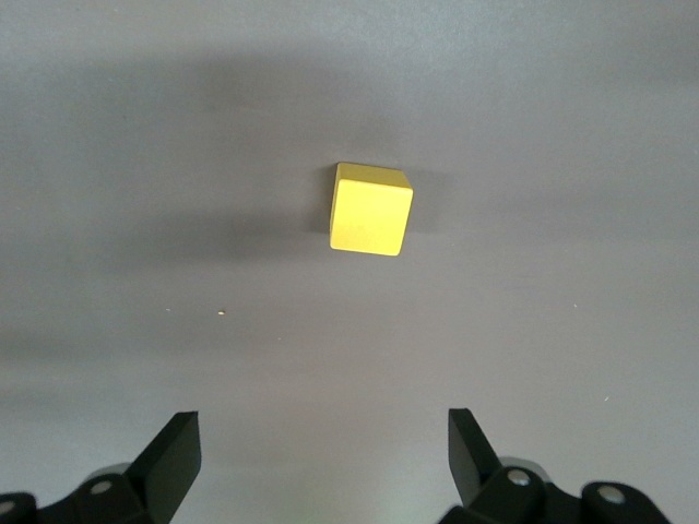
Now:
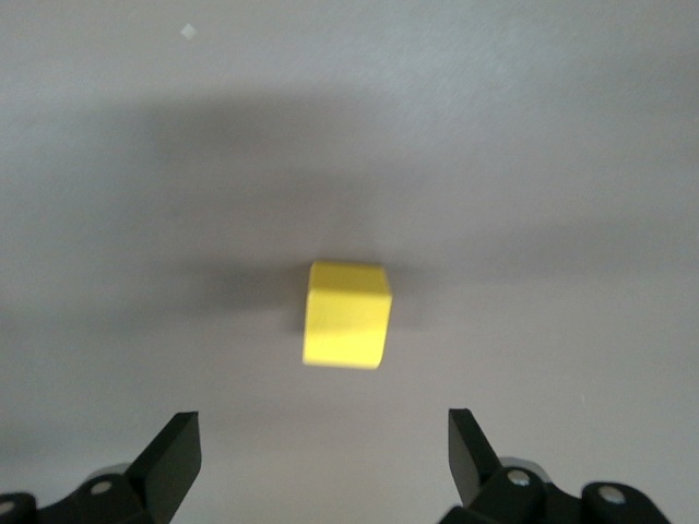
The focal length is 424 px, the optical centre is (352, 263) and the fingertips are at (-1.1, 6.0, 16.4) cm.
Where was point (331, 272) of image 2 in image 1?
[357, 168]
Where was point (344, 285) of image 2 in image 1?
[369, 179]
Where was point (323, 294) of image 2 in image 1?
[350, 184]
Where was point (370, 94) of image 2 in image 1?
out of view
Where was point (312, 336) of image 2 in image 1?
[339, 223]
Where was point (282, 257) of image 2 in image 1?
[310, 156]
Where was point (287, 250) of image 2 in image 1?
[315, 150]
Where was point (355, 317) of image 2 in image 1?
[378, 207]
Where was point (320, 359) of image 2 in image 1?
[344, 245]
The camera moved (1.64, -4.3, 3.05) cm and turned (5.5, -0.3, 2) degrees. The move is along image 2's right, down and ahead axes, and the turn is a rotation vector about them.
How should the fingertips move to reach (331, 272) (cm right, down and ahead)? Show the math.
Match in image 1: (357, 168)
Lens distortion: small
Corrected for the turn = (357, 168) rotated by (-5.5, 0.3, -2) degrees = (357, 210)
Shift in y = 210 - 272 = -62 px
Pixels from centre = 210 - 263 = -53 px
Depth = (focal length * move down - pixels from centre * move ahead) / shift = (424 * (-4.3) - (-53) * 3.05) / (-62) = (-1823.2 - (-161.65)) / (-62) = -1661.55 / (-62) = 26.8 cm
Right of the camera = (x - centre x) * depth / focal length = (331 - 352) * 26.8 / 424 = -1.3 cm
Down from the camera = (y - centre y) * depth / focal length = (272 - 263) * 26.8 / 424 = 0.6 cm
Offset = (right, down, depth) - fingertips = (-1.3, 0.6, 26.8) - (-1.1, 6.0, 16.4) = (-0.2, -5.4, 10.4) cm
If I closed now, would that point be between the fingertips? no
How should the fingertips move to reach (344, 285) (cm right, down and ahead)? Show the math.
Match in image 1: (369, 179)
Lens distortion: small
Corrected for the turn = (369, 179) rotated by (-5.5, 0.3, -2) degrees = (369, 220)
Shift in y = 220 - 285 = -65 px
Pixels from centre = 220 - 263 = -43 px
Depth = (focal length * move down - pixels from centre * move ahead) / shift = (424 * (-4.3) - (-43) * 3.05) / (-65) = (-1823.2 - (-131.15)) / (-65) = -1692.05 / (-65) = 26.0 cm
Right of the camera = (x - centre x) * depth / focal length = (344 - 352) * 26.0 / 424 = -0.5 cm
Down from the camera = (y - centre y) * depth / focal length = (285 - 263) * 26.0 / 424 = 1.3 cm
Offset = (right, down, depth) - fingertips = (-0.5, 1.3, 26.0) - (-1.1, 6.0, 16.4) = (0.6, -4.7, 9.6) cm
If I closed now, would that point be between the fingertips? no
